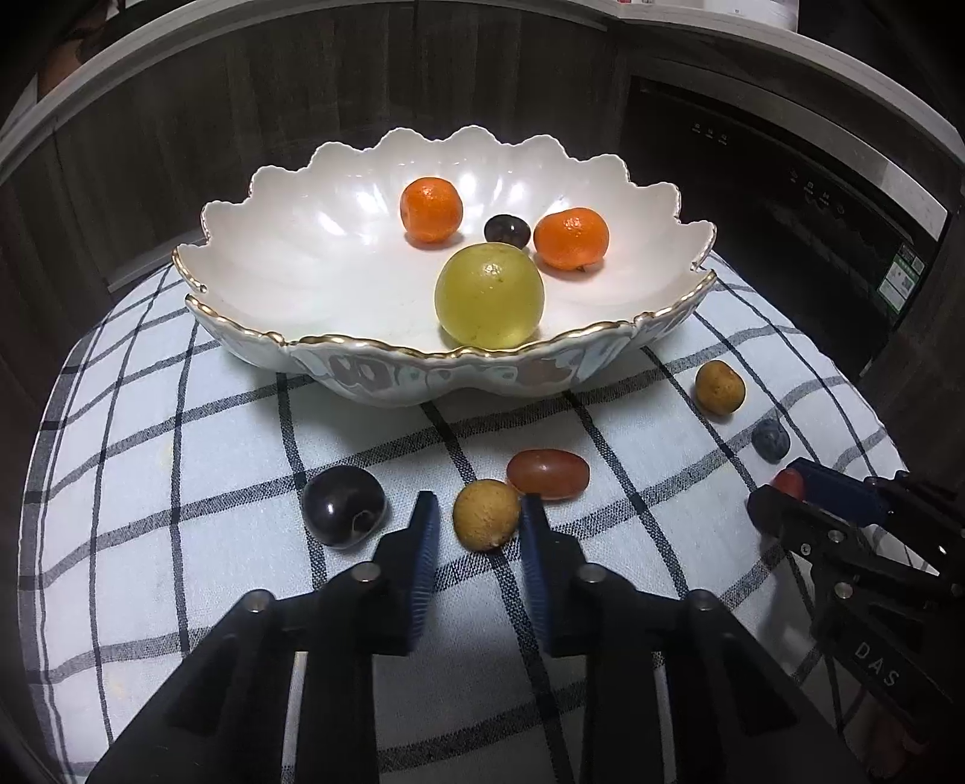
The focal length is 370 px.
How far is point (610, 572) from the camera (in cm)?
7.6
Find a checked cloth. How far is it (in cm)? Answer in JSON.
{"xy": [181, 423], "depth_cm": 13.8}
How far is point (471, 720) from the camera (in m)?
0.08
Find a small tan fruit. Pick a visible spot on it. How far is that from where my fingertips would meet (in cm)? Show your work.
Where the fingertips would meet: at (477, 507), depth ~ 13.1 cm
Small tan fruit: at (486, 522), depth ~ 10.8 cm
Forward = object depth - fingertip depth = 10.8 - 13.1 = -2.3 cm
Right of the fingertips ~ 0.3 cm
Down from the fingertips ~ -0.1 cm
Distance = sqrt(forward**2 + right**2 + down**2) = sqrt((-2.3)**2 + 0.3**2 + (-0.1)**2) = 2.3 cm
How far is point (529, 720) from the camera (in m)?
0.08
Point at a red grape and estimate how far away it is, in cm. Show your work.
Position in the image: (547, 475)
Edge pixels: (506, 475), (590, 475)
Size in the image = 590 - 506 = 84 px
Physical size ~ 3.0 cm
Depth = focal length * physical size / size in the image = 370 * 3.0 / 84 = 13.2 cm
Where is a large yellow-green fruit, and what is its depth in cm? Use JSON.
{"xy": [489, 296], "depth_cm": 14.0}
